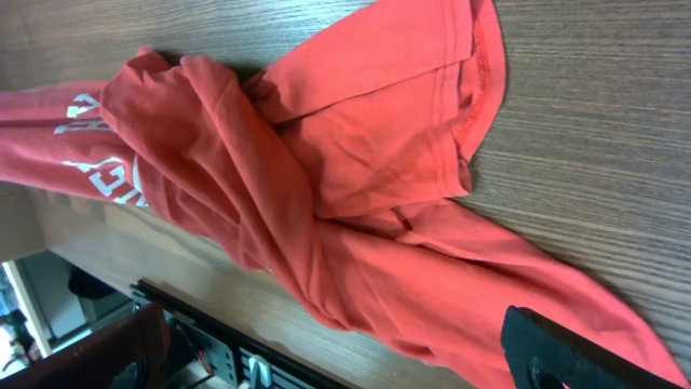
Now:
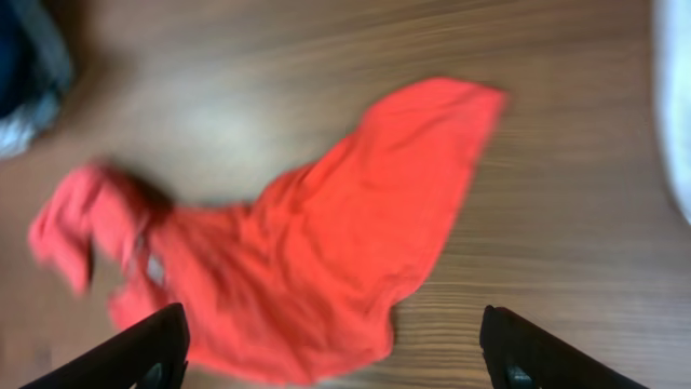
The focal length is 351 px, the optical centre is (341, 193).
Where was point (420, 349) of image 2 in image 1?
hidden
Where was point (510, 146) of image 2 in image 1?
out of view
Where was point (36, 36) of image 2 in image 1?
out of view
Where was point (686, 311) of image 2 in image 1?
out of view
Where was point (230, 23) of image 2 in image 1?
out of view
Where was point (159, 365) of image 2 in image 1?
on the gripper
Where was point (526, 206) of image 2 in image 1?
out of view
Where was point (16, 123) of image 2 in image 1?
out of view
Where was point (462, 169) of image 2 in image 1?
out of view
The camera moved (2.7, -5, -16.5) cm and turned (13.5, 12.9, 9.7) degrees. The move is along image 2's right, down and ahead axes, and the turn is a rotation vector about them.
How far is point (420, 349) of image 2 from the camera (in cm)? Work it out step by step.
Match in image 1: hidden, so can't triangulate
Depth by eye ≈ 39.9 cm
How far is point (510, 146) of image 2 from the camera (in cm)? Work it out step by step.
Match in image 1: out of view, so can't triangulate
Depth by eye ≈ 33.6 cm
